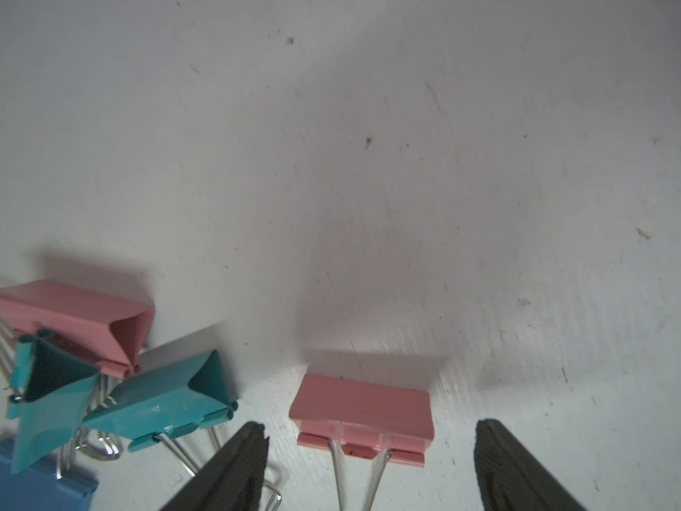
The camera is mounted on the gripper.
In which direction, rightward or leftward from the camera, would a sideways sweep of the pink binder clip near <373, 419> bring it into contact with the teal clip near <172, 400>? Leftward.
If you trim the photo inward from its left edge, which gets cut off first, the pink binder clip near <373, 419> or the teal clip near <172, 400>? The teal clip.
